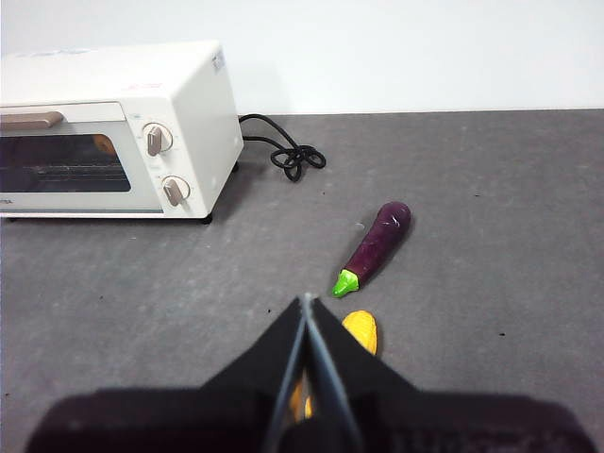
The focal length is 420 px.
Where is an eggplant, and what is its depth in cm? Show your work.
Position in the image: (389, 228)
Endpoints: (361, 244), (385, 260)
Apparent size = √((385 − 361)² + (260 − 244)²) = 29 px
True size ≈ 3.7 cm
Depth = focal length × true size ÷ apparent size = 420 × 3.7 ÷ 29 = 53.6 cm
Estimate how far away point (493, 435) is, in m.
0.053
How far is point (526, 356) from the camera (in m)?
0.413
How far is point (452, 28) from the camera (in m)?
0.742
